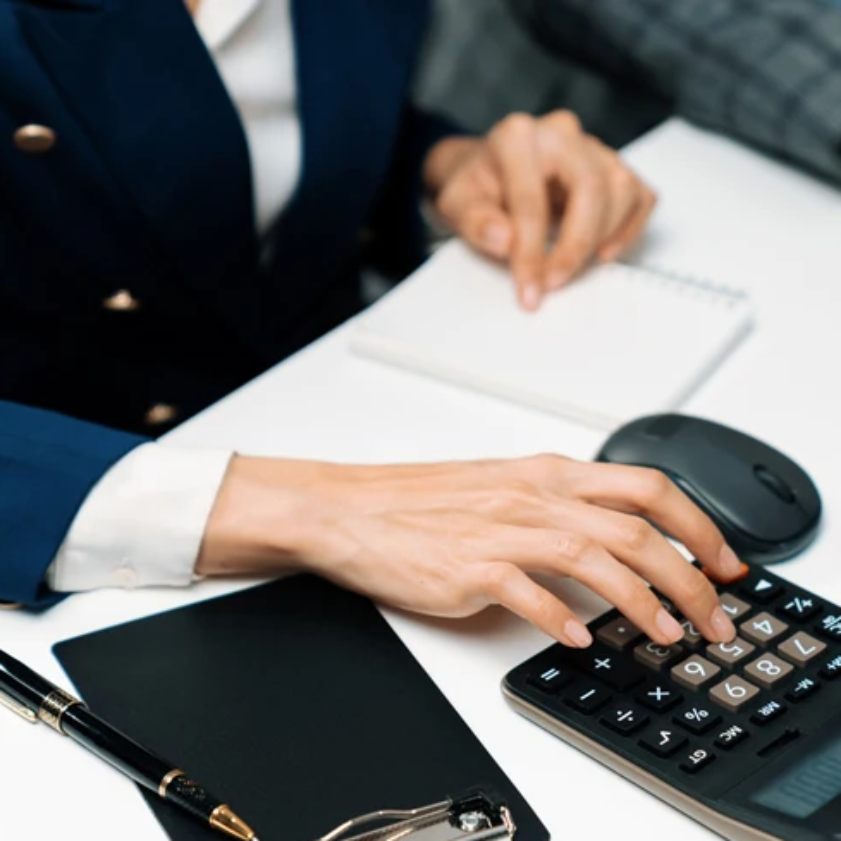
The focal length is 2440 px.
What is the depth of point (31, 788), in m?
0.872
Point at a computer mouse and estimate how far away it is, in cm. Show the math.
Pixel: (726, 482)
Edge pixels: (628, 423), (814, 532)
Size in pixels = sqrt((814 - 628)^2 + (532 - 423)^2) = 216 px
True size ≈ 8.7 cm
Distance from the camera = focal length * true size / size in pixels = 2440 * 8.7 / 216 = 98.3 cm
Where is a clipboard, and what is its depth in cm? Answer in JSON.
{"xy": [301, 748], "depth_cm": 88.0}
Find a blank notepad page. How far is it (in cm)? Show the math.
Pixel: (559, 341)
Edge pixels: (356, 324), (738, 341)
Size in pixels = sqrt((738 - 356)^2 + (341 - 324)^2) = 382 px
True size ≈ 17.4 cm
Distance from the camera = focal length * true size / size in pixels = 2440 * 17.4 / 382 = 111.1 cm
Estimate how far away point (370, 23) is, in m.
1.245
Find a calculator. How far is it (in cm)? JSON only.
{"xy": [783, 730], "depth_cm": 86.7}
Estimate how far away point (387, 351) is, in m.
1.107
